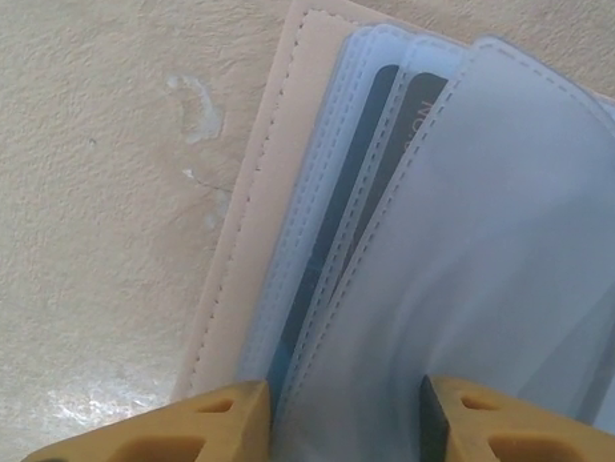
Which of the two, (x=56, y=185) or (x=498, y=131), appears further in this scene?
(x=56, y=185)

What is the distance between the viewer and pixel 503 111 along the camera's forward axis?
87 millimetres

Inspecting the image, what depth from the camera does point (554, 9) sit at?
97mm

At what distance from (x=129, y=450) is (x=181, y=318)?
39 mm

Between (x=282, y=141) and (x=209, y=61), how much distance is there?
0.022 meters

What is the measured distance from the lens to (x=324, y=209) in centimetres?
9.9

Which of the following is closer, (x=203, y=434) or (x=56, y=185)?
(x=203, y=434)

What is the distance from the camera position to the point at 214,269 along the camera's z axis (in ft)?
0.356

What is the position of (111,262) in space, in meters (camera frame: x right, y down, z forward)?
(-0.040, 0.006, 0.110)

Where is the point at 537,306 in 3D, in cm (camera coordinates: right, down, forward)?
(4.2, 1.4, 9.4)

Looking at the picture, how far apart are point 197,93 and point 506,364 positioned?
0.079m

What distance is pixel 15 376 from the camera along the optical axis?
11.5 cm

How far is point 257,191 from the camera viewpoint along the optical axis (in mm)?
106

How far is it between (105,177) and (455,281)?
7.2 cm

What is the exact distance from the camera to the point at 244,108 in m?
0.105

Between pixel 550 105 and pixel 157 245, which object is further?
pixel 157 245

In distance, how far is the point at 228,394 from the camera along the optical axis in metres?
0.085

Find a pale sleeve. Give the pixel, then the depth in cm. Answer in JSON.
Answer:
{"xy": [521, 204], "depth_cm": 8.9}
